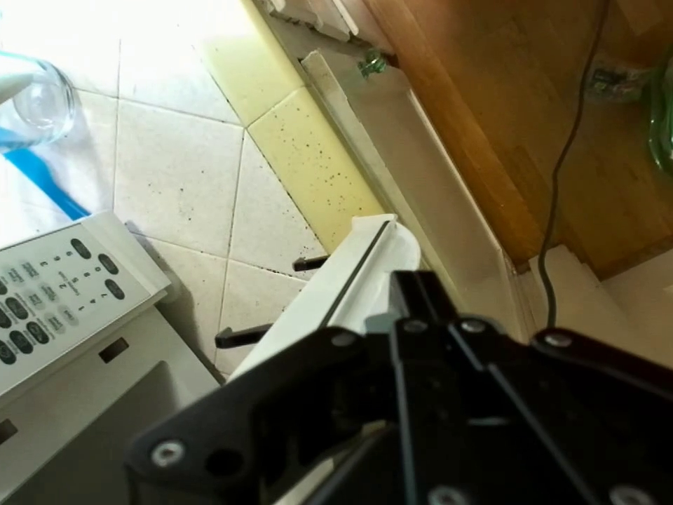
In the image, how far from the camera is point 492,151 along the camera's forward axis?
3.975ft

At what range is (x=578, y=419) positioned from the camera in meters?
0.089

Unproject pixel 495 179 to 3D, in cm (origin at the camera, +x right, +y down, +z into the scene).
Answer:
(37.6, -17.3, 123.1)

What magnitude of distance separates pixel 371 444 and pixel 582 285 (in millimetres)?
1203

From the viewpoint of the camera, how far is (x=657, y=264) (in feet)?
3.751

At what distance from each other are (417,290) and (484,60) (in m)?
1.128

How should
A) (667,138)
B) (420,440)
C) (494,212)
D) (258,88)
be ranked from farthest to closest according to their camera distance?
1. (494,212)
2. (667,138)
3. (258,88)
4. (420,440)

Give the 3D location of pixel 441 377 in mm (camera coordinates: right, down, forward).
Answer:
(20, 24, 100)

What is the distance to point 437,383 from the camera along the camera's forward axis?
0.098m

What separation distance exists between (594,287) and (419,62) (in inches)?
25.18

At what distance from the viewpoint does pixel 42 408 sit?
0.292 m

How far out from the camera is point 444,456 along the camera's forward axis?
77 mm

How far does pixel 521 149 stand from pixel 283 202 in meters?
0.946

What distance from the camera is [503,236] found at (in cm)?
127.1

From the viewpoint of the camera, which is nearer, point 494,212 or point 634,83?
point 634,83

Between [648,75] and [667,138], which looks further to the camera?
[648,75]

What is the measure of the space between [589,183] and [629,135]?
12.3 cm

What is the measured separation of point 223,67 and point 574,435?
355mm

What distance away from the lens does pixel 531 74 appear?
1142 mm

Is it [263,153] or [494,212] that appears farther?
[494,212]

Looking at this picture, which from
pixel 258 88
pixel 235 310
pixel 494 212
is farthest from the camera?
pixel 494 212

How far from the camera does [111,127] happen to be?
1.351 ft

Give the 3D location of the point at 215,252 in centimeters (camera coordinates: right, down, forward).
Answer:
(-10.1, 0.0, 42.3)
